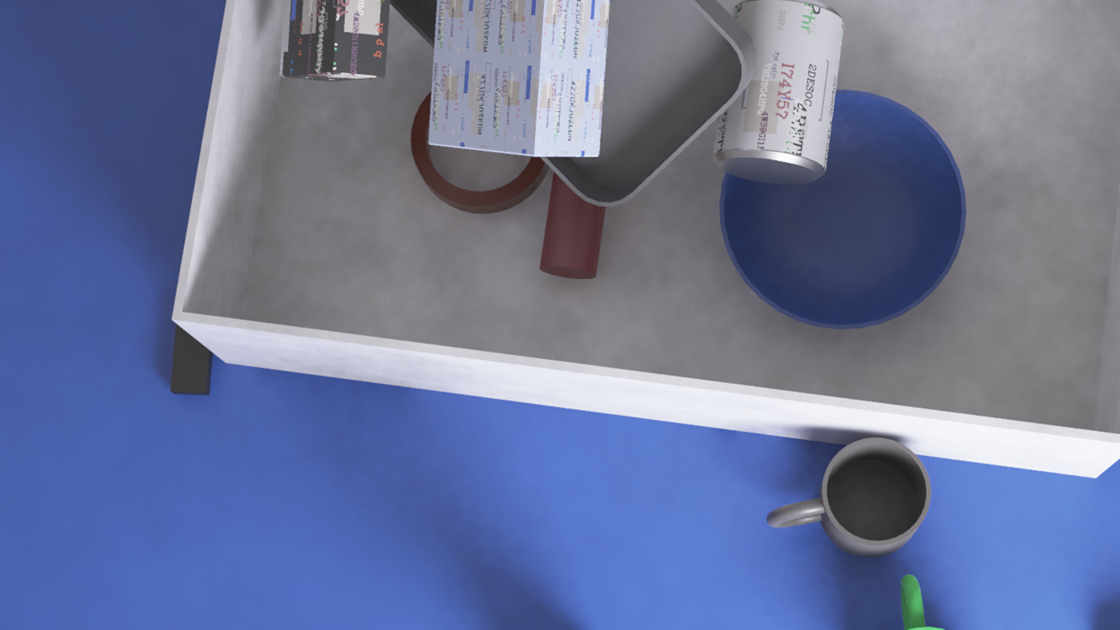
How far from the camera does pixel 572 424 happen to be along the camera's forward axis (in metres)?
1.725

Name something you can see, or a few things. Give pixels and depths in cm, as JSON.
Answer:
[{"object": "cylinder", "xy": [571, 234], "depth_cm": 170.5}, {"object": "can", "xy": [783, 93], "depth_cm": 162.0}]

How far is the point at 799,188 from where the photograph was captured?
1735 millimetres

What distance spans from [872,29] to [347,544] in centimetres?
50.9

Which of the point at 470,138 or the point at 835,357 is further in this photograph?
the point at 835,357

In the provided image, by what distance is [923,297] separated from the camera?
1664 millimetres

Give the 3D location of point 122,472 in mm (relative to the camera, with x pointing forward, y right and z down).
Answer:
(1741, -302, 109)

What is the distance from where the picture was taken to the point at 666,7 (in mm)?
1622

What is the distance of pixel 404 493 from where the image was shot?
172.4 centimetres

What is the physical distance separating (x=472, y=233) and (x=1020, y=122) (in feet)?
1.267

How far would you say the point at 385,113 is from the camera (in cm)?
177.0

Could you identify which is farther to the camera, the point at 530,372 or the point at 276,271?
the point at 276,271

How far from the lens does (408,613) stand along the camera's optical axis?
5.608ft

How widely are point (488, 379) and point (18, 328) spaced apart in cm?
35.6

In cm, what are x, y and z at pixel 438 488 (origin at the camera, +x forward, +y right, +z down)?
(172.3, -8.3, 11.9)

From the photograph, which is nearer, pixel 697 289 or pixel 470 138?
pixel 470 138

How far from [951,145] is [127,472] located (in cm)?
61.3

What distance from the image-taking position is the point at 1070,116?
1.736 metres
